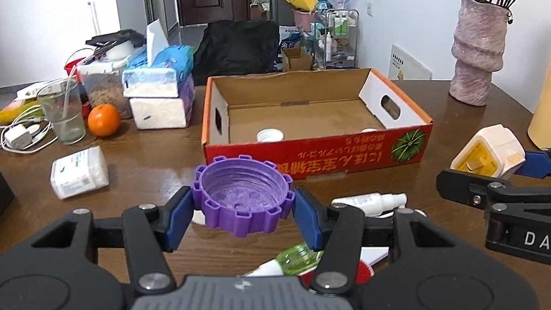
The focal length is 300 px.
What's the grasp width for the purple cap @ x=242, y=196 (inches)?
about 1.9 inches
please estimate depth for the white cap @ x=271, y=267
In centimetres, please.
about 26.2 centimetres
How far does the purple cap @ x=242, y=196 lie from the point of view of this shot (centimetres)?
about 15.5 centimetres
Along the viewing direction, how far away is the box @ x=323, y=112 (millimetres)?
about 563 millimetres
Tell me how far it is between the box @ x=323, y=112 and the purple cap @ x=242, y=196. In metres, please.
about 0.438 metres
